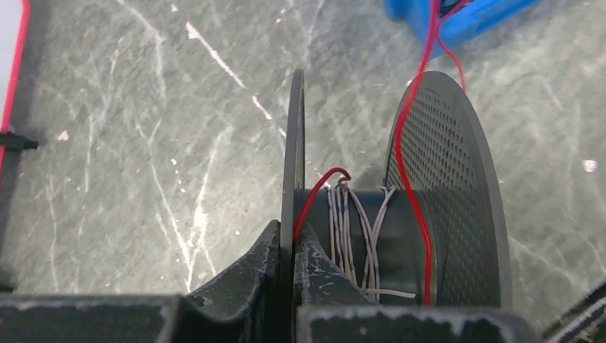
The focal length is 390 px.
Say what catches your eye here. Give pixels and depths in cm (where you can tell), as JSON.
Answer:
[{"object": "blue bin", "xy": [479, 3], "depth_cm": 29.3}, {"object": "thin red wire", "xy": [400, 138]}, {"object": "dark grey spool", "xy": [448, 189], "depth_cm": 14.4}]

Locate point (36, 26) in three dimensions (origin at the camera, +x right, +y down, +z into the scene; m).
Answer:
(-0.305, -0.166, 0.455)

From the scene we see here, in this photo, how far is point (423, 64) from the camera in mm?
341

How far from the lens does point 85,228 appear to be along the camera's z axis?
0.401 m

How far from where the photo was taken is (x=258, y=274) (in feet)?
0.303

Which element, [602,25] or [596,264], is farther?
[602,25]

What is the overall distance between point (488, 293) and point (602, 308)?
0.871 feet

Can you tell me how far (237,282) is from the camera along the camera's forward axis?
87 millimetres

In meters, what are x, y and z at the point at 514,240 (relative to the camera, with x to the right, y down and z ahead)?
(0.174, 0.057, 0.317)

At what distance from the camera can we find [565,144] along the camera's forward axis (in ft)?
1.049

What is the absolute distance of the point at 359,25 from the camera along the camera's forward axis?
0.374 metres

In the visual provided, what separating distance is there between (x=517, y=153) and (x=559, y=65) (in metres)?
0.085

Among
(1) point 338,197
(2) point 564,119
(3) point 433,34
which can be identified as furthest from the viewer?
(2) point 564,119

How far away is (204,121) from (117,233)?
14.2 cm

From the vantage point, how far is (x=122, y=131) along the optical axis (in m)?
0.410

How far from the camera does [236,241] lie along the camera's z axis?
1.202 ft

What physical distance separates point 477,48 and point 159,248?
34.8cm

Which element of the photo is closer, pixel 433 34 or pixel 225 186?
pixel 433 34
